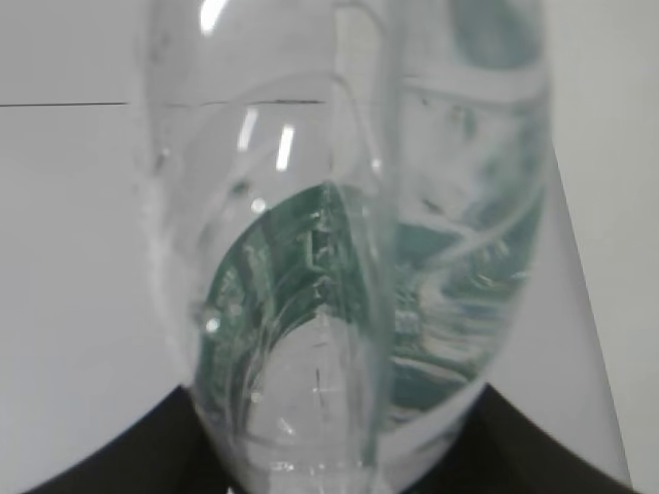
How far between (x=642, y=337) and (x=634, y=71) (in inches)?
7.38

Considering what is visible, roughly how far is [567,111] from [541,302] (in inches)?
6.58

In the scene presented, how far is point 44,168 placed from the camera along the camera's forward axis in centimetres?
33.5

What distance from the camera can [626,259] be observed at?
14.78 inches

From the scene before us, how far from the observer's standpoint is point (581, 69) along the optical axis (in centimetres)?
42.3

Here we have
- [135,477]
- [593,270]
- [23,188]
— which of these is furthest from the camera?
[593,270]

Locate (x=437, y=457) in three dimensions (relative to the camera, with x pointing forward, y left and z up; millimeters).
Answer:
(106, -22, -47)

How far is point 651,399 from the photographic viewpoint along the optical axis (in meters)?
0.353

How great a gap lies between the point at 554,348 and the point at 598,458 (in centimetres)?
9.2

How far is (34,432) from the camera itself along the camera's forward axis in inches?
11.69

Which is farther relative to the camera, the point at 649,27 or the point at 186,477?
the point at 649,27

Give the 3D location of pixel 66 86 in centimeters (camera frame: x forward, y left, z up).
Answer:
(35.2, 18.1, 9.9)

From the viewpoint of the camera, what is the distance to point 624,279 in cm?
37.7

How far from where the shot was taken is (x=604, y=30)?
0.391 meters

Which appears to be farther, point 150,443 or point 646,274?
point 646,274

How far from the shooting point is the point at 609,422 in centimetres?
40.2

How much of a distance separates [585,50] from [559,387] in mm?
277
